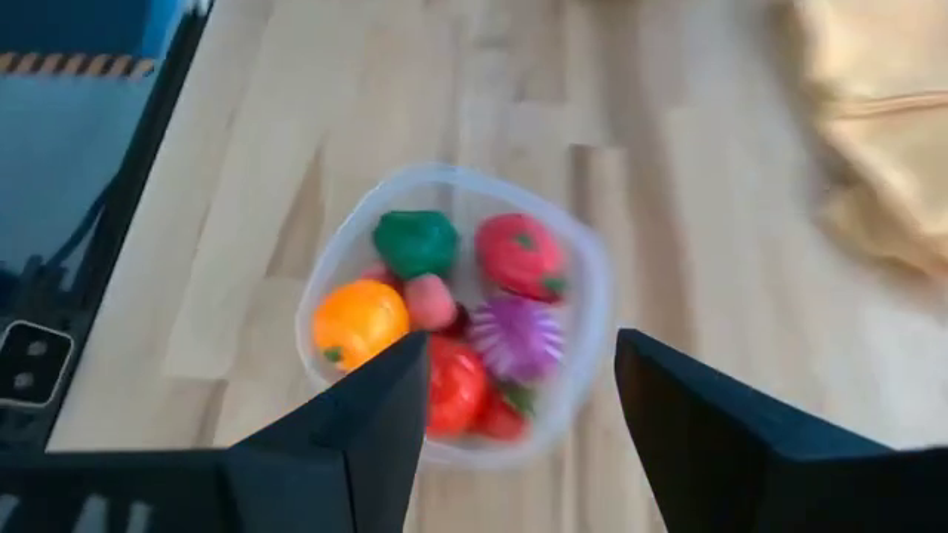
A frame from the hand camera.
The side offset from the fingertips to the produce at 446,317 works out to 0.032 m to the left.
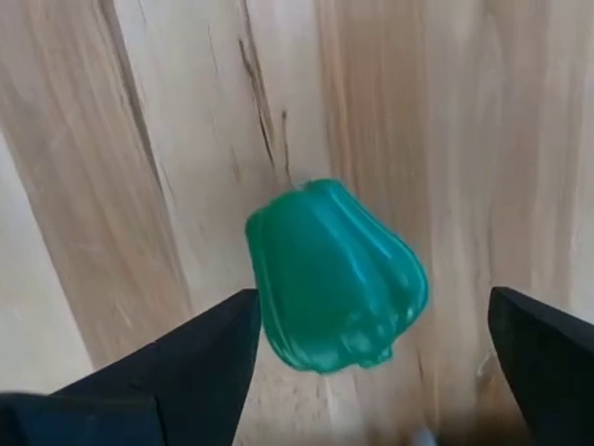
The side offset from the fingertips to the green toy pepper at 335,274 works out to 0.012 m to the left.
